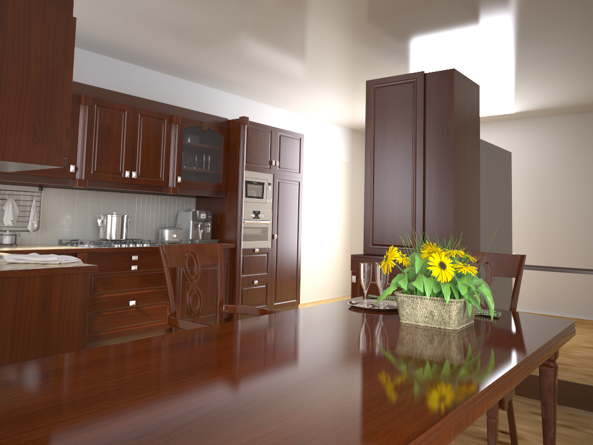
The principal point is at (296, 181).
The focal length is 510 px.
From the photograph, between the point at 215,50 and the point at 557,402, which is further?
the point at 215,50

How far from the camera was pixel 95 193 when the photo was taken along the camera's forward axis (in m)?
4.38

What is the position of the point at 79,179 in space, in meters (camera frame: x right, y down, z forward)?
(-1.59, -0.01, 3.73)

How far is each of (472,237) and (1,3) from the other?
3379 millimetres

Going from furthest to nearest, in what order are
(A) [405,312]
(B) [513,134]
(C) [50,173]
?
(B) [513,134] → (C) [50,173] → (A) [405,312]

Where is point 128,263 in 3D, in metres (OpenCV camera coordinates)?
(-1.30, 0.64, 3.95)

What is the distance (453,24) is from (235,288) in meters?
2.94

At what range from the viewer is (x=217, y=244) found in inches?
86.0

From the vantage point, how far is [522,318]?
63.1 inches

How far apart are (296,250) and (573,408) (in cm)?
314

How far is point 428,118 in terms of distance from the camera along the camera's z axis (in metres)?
3.84

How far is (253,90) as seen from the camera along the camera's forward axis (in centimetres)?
553

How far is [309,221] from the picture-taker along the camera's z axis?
6798 mm

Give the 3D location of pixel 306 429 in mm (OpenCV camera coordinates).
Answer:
(13, 340, 701)

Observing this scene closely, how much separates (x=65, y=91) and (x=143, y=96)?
8.33 ft

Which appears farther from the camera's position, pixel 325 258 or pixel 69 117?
pixel 325 258

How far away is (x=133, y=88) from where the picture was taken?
15.5 feet

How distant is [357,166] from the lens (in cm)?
782

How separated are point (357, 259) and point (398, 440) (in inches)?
128

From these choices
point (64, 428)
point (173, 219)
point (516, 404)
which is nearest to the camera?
point (64, 428)

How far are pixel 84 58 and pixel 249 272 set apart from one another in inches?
96.5

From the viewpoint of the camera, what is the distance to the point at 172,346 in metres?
1.14

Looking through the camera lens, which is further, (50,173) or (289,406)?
(50,173)
